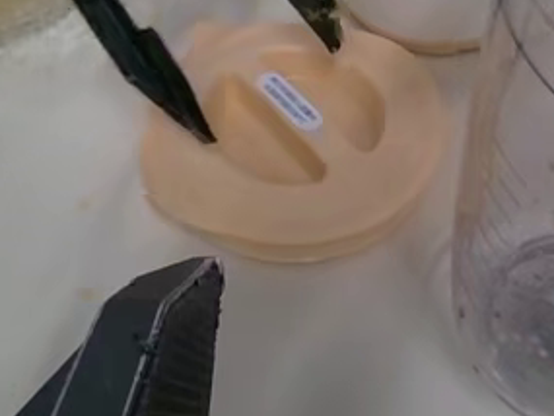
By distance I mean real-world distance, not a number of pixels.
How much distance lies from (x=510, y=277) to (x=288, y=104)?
5.95 inches

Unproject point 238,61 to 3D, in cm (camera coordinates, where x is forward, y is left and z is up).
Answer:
(35.9, 1.7, 6.8)

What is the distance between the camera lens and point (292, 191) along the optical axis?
0.322 metres

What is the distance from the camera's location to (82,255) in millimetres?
321

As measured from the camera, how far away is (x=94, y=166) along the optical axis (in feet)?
1.152

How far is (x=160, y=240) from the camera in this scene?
32.6 centimetres

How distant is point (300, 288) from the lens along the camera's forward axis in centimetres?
31.1

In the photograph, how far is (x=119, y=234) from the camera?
328 mm

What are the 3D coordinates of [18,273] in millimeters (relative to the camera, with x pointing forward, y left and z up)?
(317, 105, -27)

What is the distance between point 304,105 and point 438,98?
6.5cm

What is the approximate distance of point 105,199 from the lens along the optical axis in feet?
1.113

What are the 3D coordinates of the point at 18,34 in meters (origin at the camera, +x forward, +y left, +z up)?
(0.401, 0.132, 0.089)

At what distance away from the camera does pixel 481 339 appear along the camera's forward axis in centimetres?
26.7

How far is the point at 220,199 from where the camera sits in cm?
32.1
